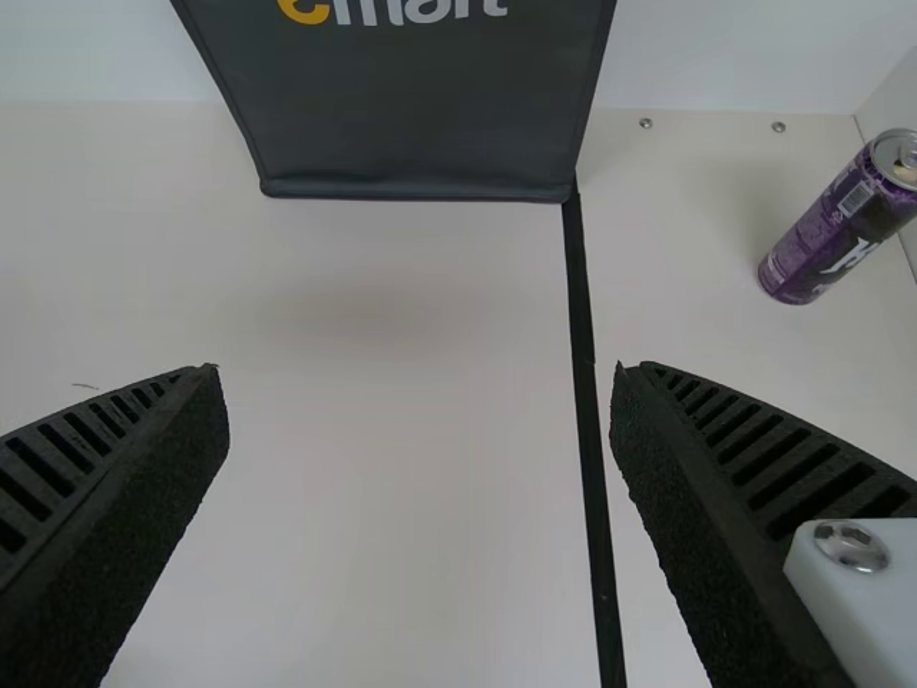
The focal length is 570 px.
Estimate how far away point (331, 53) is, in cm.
39.9
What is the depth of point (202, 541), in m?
0.406
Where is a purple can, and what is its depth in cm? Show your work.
Location: (870, 201)
Opposite edges: (823, 193), (876, 246)
Size in pixels = √((876 − 823)² + (246 − 193)²) = 75 px
Actual size ≈ 5.3 cm
Depth = focal length × actual size / size in pixels = 570 × 5.3 / 75 = 40.3 cm
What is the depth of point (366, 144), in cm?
47.9
